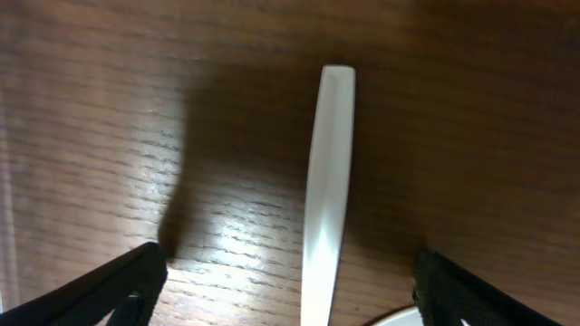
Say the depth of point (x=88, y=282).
0.068 m
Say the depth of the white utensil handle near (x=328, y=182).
0.088 m
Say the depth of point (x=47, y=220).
0.098 m
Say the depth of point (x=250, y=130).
0.085 m
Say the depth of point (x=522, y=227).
0.090 m
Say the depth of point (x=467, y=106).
0.080 m
